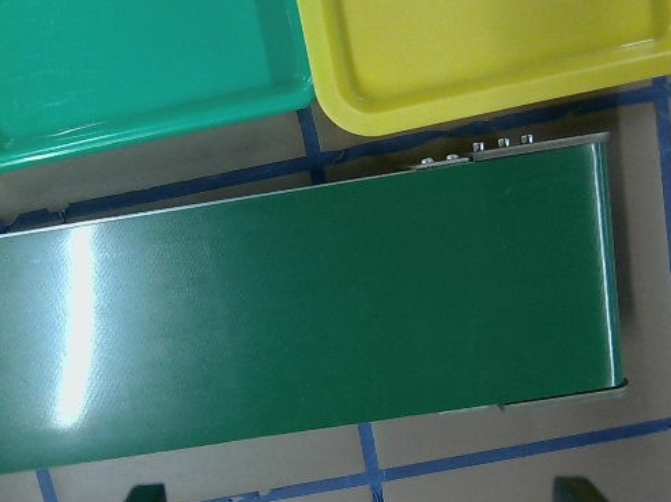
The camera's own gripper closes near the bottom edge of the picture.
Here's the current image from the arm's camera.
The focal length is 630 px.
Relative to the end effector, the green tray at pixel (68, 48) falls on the left.
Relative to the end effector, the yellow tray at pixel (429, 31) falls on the right.
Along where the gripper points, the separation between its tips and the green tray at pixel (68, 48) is 283 millimetres.
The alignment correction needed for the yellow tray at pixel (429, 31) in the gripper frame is 67 millimetres right and 183 millimetres up.
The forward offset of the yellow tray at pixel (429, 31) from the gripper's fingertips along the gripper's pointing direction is 282 millimetres.
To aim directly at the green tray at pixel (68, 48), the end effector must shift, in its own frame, up.
